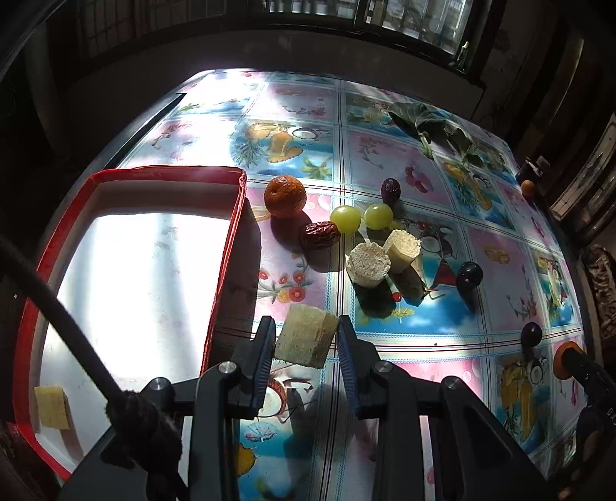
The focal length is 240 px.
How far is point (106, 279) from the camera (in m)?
0.15
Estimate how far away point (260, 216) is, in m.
0.21
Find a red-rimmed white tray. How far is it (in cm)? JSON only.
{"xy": [135, 256], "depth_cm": 16.8}
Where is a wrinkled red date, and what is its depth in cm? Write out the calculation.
Location: (317, 235)
Opposite edges: (299, 239), (338, 231)
Apparent size = √((338 − 299)² + (239 − 231)²) = 40 px
Actual size ≈ 3.1 cm
Depth = focal length × actual size ÷ apparent size = 240 × 3.1 ÷ 40 = 18.6 cm
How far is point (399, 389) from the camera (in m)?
0.07
